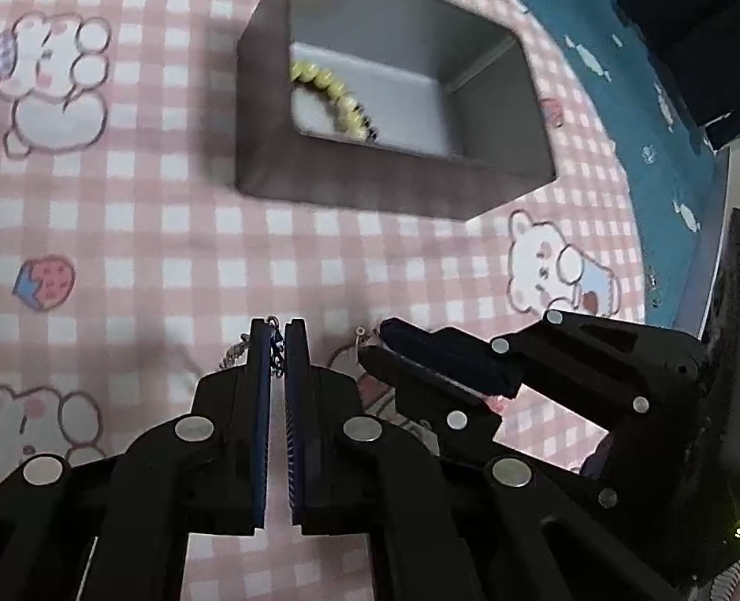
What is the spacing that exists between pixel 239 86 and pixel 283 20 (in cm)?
6.0

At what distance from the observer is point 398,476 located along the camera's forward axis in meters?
0.07

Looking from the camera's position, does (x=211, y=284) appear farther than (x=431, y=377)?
Yes

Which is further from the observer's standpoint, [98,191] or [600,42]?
[600,42]

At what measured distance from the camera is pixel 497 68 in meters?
0.25

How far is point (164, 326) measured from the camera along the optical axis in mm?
185

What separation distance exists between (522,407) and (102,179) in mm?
260

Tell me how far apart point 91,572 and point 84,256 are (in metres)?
0.16

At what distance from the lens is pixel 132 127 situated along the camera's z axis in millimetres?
185

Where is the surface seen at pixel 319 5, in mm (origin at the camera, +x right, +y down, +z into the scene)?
(-20, -142, 203)

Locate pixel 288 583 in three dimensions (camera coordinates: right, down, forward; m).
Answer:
(-0.030, 0.134, 0.197)

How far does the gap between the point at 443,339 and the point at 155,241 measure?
0.406 ft

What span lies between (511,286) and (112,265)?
0.22m

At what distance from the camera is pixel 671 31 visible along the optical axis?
1.12 metres

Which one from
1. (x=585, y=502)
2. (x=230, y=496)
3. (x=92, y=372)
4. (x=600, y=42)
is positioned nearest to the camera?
(x=230, y=496)

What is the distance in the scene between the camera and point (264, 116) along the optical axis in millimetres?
175

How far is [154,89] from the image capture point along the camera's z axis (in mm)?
192

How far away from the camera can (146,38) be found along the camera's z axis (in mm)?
192

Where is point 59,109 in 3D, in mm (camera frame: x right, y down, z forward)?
(-135, -81, 168)

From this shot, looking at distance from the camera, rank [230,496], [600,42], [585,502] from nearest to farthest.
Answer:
[230,496] → [585,502] → [600,42]

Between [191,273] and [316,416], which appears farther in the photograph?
[191,273]

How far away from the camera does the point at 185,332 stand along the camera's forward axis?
0.620 feet

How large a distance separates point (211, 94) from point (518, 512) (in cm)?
21.5
